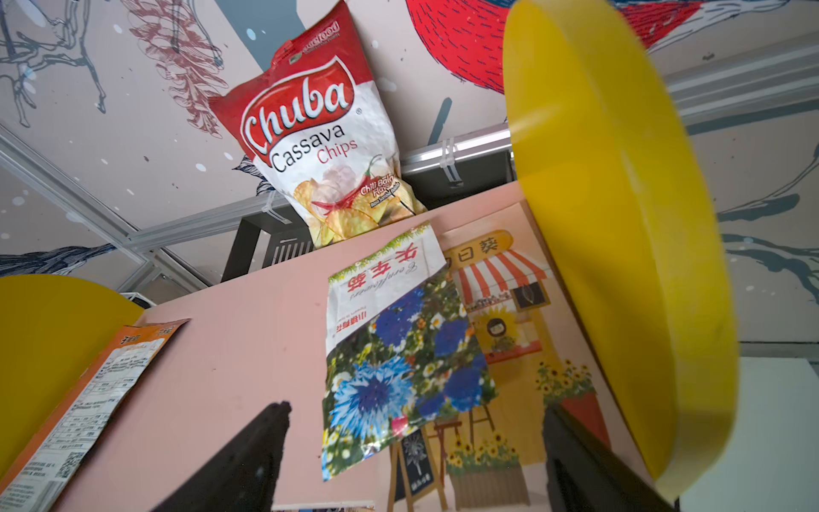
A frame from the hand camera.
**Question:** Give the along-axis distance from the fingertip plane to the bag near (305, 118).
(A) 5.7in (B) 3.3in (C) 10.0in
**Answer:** (C) 10.0in

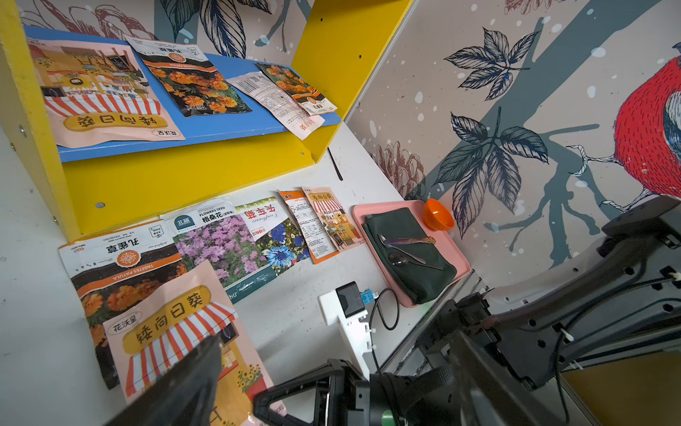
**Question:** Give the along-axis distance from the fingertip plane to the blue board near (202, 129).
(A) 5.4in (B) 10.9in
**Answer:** (B) 10.9in

